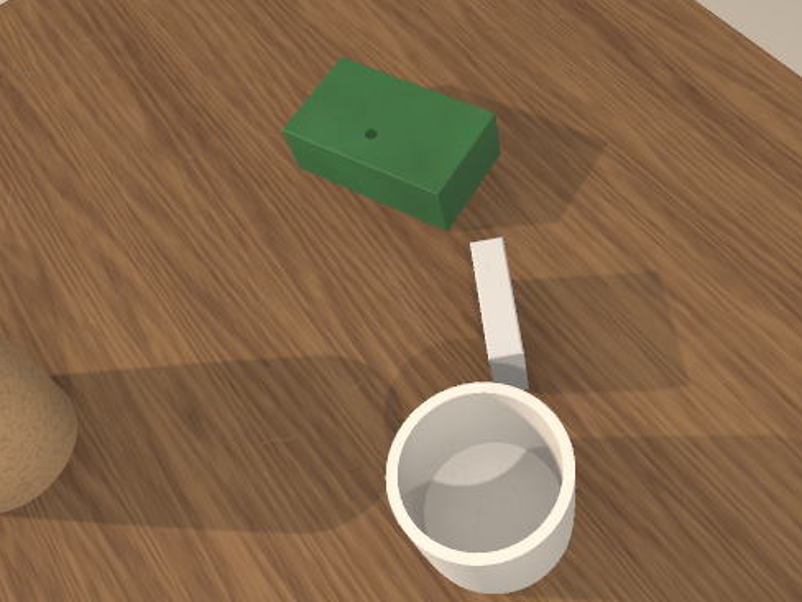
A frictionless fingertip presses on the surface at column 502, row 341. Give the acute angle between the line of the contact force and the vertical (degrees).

approximately 0 deg

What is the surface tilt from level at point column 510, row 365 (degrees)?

approximately 90 deg

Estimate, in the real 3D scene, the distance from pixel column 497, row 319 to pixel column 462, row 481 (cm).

approximately 6.9cm

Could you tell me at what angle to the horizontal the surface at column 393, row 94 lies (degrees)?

approximately 0 deg

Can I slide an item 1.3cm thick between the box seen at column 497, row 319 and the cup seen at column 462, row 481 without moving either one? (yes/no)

yes

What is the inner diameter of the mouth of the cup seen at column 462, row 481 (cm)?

approximately 6.0cm

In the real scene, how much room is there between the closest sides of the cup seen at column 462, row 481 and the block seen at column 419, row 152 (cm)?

approximately 11.3cm

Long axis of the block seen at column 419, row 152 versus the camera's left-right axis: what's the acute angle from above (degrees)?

approximately 33 deg

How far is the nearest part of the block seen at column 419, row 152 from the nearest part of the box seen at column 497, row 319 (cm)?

approximately 3.6cm

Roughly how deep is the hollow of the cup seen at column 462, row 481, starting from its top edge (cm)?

approximately 5.2cm

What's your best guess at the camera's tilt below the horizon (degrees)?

approximately 58 deg

